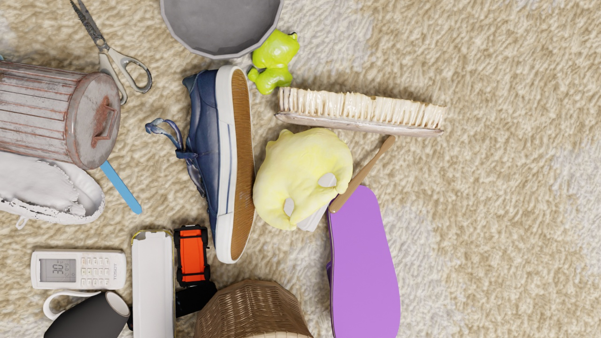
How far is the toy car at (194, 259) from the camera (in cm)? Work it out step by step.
Edges: (189, 225), (194, 285)
Real size across the line of sight ≈ 9.5 cm
Apparent size = √((194 − 189)² + (285 − 225)²) = 60 px
Focal length ≈ 430 px
Distance from the camera = focal length × real size ÷ apparent size = 430 × 9.5 ÷ 60 = 68.1 cm
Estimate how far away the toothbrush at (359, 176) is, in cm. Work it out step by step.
Edges: (395, 137), (330, 212)
Real size across the line of sight ≈ 15.9 cm
Apparent size = √((395 − 330)² + (212 − 137)²) = 99 px
Distance from the camera = focal length × real size ÷ apparent size = 430 × 15.9 ÷ 99 = 69.1 cm
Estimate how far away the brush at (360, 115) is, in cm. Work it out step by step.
Edges: (278, 103), (442, 121)
Real size across the line of sight ≈ 25.6 cm
Apparent size = √((442 − 278)² + (121 − 103)²) = 165 px
Distance from the camera = focal length × real size ÷ apparent size = 430 × 25.6 ÷ 165 = 66.7 cm
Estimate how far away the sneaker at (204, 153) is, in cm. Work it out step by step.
Edges: (236, 66), (228, 263)
Real size across the line of sight ≈ 29.7 cm
Apparent size = √((236 − 228)² + (263 − 66)²) = 197 px
Distance from the camera = focal length × real size ÷ apparent size = 430 × 29.7 ÷ 197 = 64.8 cm
